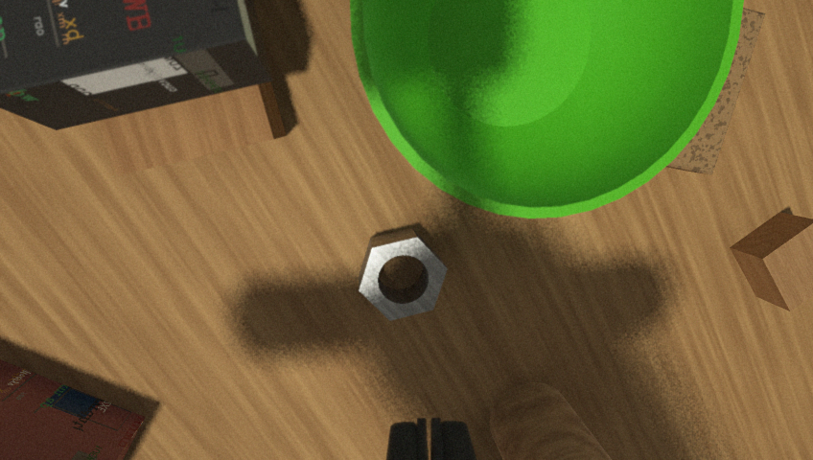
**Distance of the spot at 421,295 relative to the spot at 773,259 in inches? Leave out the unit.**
5

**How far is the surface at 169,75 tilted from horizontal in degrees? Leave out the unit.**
73

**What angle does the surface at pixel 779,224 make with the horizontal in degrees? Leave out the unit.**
90

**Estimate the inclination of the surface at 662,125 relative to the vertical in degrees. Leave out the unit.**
18

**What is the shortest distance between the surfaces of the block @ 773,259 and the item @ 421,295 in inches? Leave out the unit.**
4

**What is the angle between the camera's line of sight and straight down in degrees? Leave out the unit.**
15

